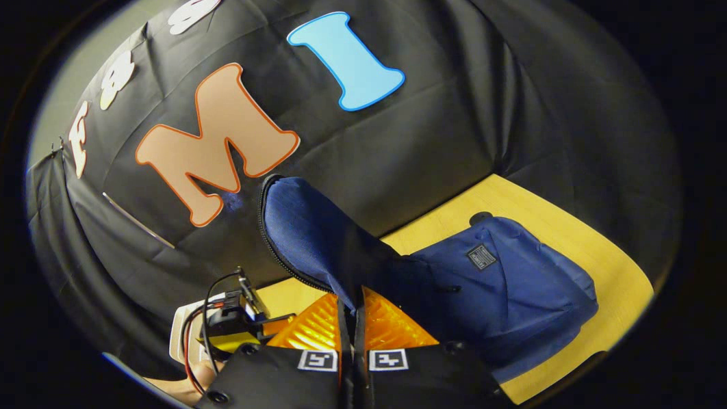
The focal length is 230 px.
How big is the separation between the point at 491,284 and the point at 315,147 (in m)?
0.436

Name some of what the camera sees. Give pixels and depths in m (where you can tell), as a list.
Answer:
- black cloth wall [464,116]: 0.460 m
- schoolbag [512,287]

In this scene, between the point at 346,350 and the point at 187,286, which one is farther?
the point at 187,286

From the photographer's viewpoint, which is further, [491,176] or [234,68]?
[491,176]

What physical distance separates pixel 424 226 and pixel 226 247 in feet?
1.838

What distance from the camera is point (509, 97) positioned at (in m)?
0.436

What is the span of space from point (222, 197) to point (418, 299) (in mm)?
488

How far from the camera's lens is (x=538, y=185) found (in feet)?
1.971

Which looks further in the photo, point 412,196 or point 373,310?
point 412,196

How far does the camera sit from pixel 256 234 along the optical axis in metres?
0.530

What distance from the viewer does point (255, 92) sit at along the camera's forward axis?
35.8 cm

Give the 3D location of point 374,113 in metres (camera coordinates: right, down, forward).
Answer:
(0.026, -0.218, 0.427)

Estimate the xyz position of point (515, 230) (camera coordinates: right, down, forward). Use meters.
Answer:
(0.260, 0.053, 0.307)

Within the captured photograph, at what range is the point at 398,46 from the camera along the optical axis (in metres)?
0.353

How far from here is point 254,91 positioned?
357 millimetres

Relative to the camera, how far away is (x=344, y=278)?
12.2cm

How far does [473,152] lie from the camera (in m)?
0.516

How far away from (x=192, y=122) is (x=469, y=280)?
25.19 inches
